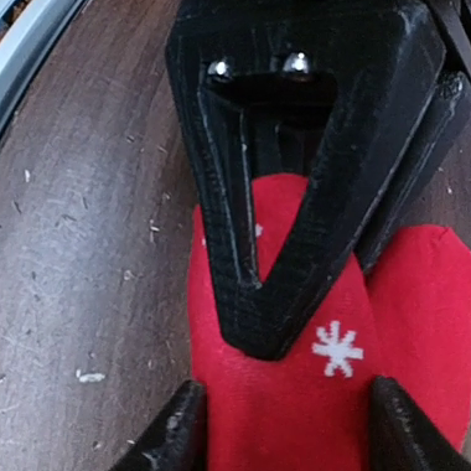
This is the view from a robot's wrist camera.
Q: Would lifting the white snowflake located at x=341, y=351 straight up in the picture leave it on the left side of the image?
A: no
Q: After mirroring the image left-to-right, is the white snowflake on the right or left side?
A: left
